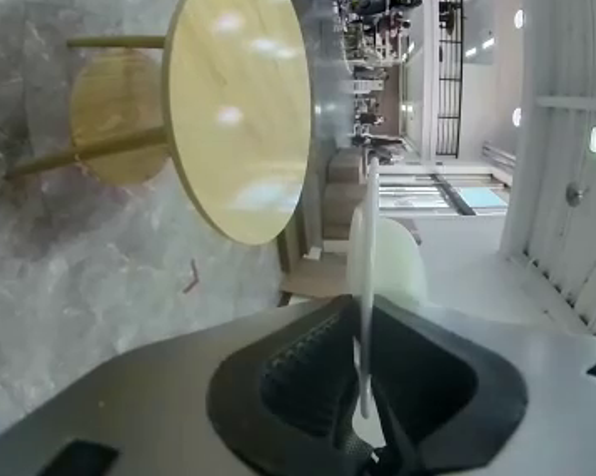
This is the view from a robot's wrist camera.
closer one (the surface at (570, 207), the surface at (434, 181))	surface at (570, 207)
which farther the surface at (503, 311) or the surface at (511, 49)	surface at (511, 49)
the surface at (191, 139) observed depth (m)	0.29
